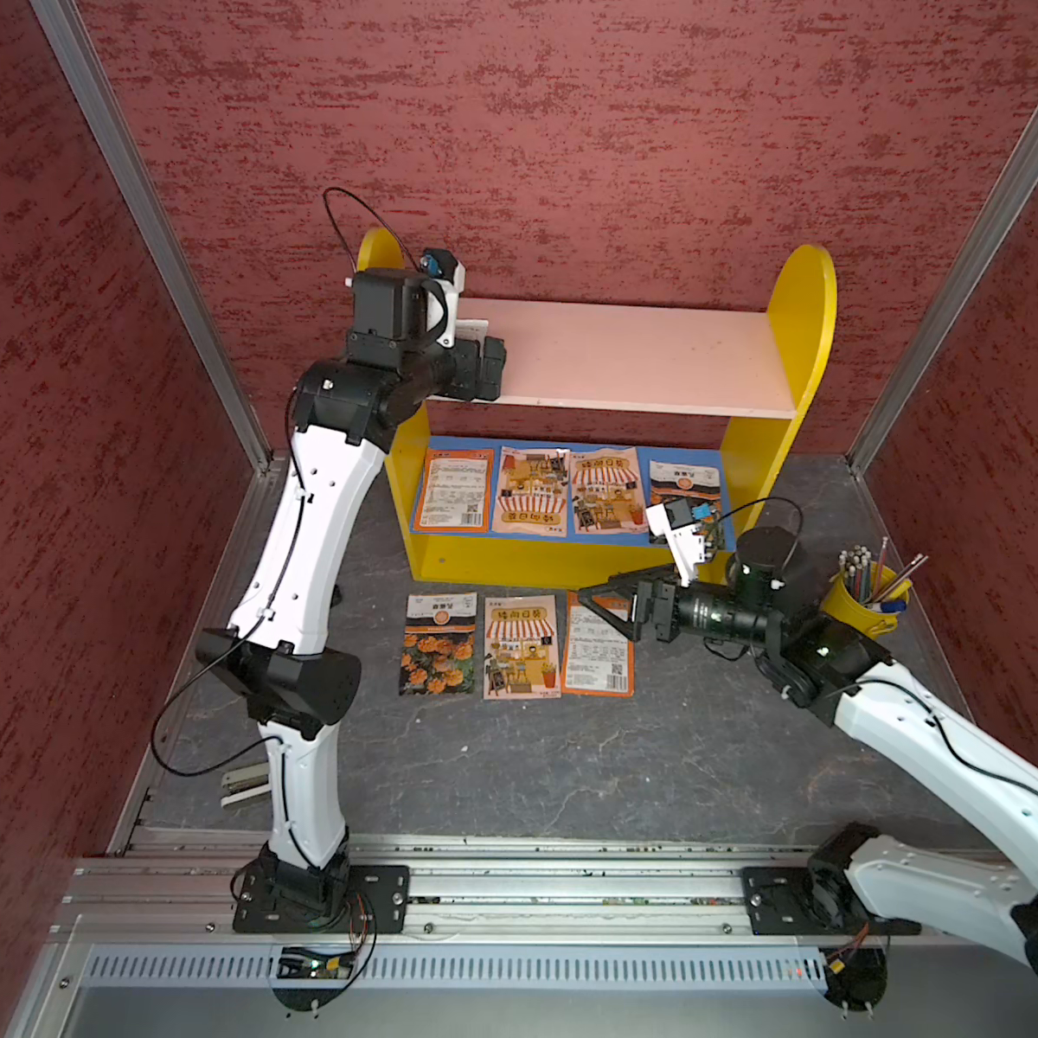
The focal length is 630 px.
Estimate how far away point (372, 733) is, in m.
0.89
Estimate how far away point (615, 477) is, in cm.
100.3
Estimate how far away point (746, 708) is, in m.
0.91
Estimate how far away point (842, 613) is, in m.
0.91
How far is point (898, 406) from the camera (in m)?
1.15
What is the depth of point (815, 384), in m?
0.69
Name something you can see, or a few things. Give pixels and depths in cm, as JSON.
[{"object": "pink shop seed bag", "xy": [520, 631], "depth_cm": 98.4}]
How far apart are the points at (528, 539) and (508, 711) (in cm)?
25.4
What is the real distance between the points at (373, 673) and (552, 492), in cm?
38.7
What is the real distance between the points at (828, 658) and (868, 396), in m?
0.79
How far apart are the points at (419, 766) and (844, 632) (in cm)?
57.9
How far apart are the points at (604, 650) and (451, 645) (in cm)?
23.7
